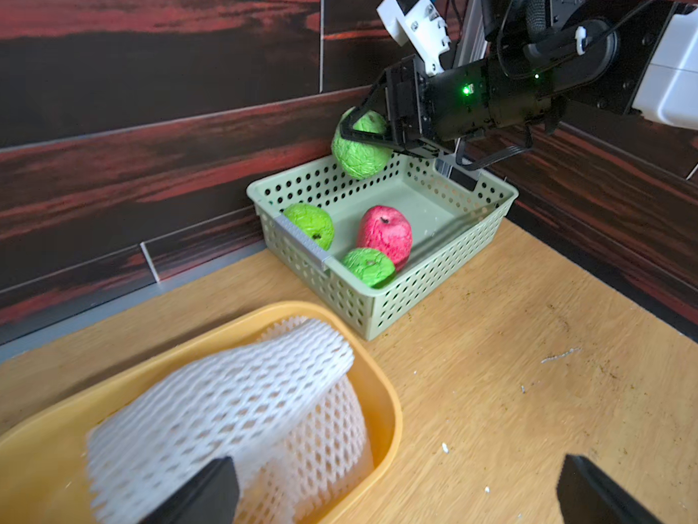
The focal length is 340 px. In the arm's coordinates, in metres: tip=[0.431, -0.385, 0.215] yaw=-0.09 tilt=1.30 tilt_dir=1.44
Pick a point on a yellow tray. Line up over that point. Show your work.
Yellow tray: at (388, 396)
Where the gripper would land: below the picture
Gap right in the picture ~ 0.018 m
Gap up in the picture ~ 0.099 m
Picture right, in the arm's axes = (cos(yaw), sin(yaw)) = (cos(-0.09), sin(-0.09)) = (0.996, -0.090)
Picture up, in the arm's axes = (-sin(yaw), cos(yaw)) = (0.090, 0.996)
Move = gap right * picture right + gap up * picture up = 0.018 * (0.996, -0.090) + 0.099 * (0.090, 0.996) = (0.027, 0.097) m
Target = tip + move = (0.431, -0.385) + (0.027, 0.097) = (0.458, -0.288) m
Length of the move = sqrt(0.027**2 + 0.097**2) = 0.101 m
Already lined up (within 0.02 m)? 0.101 >= 0.02, so no
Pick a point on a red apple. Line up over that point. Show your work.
Red apple: at (386, 234)
Where the gripper would land: below the picture
Gap right in the picture ~ 0.013 m
Gap up in the picture ~ 0.280 m
Picture right, in the arm's axes = (cos(yaw), sin(yaw)) = (cos(-0.09), sin(-0.09)) = (0.996, -0.090)
Picture up, in the arm's axes = (-sin(yaw), cos(yaw)) = (0.090, 0.996)
Move = gap right * picture right + gap up * picture up = 0.013 * (0.996, -0.090) + 0.280 * (0.090, 0.996) = (0.038, 0.278) m
Target = tip + move = (0.431, -0.385) + (0.038, 0.278) = (0.469, -0.107) m
Length of the move = sqrt(0.038**2 + 0.278**2) = 0.281 m
Already lined up (within 0.02 m)? 0.281 >= 0.02, so no
